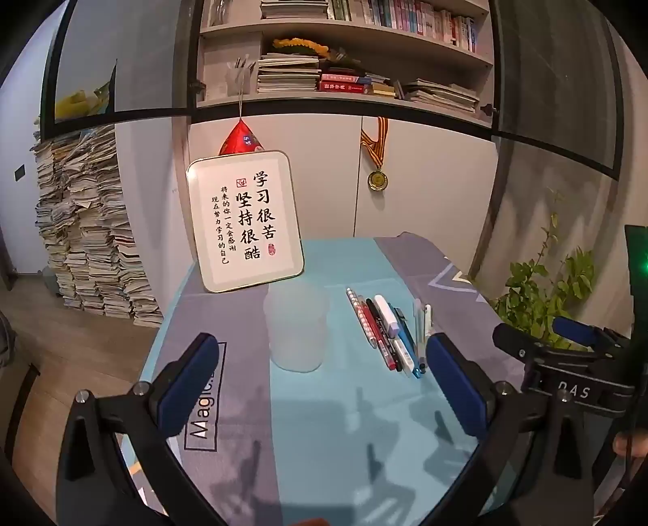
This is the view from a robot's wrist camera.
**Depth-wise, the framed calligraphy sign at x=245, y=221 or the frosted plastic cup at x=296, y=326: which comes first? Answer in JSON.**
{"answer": "frosted plastic cup"}

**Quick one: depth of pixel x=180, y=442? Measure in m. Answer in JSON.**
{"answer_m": 0.185}

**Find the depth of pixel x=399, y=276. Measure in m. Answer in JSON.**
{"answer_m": 0.481}

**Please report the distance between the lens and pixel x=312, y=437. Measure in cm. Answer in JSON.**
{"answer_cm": 21.7}

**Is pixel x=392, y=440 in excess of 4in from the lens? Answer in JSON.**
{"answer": true}

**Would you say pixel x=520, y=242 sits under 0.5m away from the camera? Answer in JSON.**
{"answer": false}

